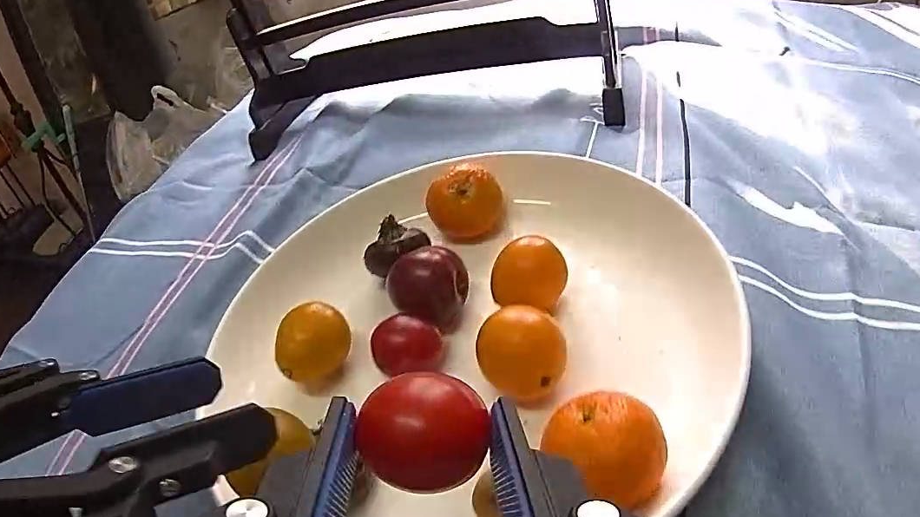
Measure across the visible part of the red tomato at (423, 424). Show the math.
Real size ~ 2.9 cm
Endpoints: (423, 372), (423, 493)
Size in the image = 493 - 372 = 121 px
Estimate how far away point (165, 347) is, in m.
0.325
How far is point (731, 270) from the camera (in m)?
0.203
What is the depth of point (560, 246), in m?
0.283
